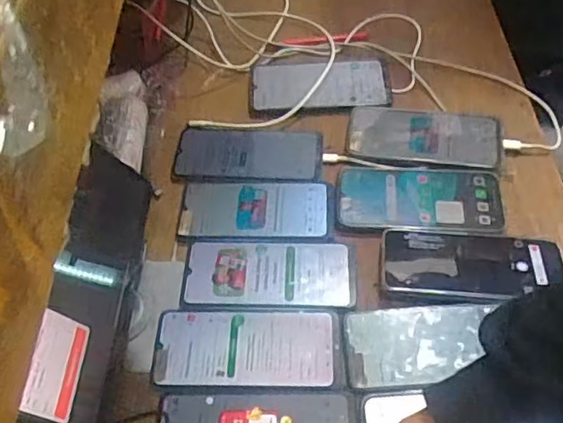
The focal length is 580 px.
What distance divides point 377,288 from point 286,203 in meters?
0.13

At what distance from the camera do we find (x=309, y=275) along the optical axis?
22.16 inches

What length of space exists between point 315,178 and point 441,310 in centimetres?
19.8

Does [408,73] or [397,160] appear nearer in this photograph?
[397,160]

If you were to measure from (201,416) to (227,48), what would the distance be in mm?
484

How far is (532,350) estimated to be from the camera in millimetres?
376

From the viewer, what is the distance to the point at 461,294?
0.53 meters

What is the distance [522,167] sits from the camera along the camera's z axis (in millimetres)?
631

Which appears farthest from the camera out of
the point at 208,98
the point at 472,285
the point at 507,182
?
the point at 208,98

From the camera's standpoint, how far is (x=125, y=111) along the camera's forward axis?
0.66 m

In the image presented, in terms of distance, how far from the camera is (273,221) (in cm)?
60.0

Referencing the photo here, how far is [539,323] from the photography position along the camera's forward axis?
38.4 cm

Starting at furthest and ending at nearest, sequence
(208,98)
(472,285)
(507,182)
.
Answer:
1. (208,98)
2. (507,182)
3. (472,285)

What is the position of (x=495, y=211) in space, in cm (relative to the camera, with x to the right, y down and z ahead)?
(22.1, 0.0, 59.8)

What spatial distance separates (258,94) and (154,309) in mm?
301

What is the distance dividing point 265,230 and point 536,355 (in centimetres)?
29.6

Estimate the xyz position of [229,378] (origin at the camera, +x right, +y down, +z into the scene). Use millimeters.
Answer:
(-45, 145, 505)

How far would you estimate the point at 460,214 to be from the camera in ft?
1.96

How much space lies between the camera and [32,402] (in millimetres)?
399

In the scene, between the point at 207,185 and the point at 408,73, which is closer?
the point at 207,185

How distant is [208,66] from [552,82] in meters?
0.76

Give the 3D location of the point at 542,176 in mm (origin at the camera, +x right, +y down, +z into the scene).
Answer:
(282, -37, 625)

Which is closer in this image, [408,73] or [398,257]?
[398,257]
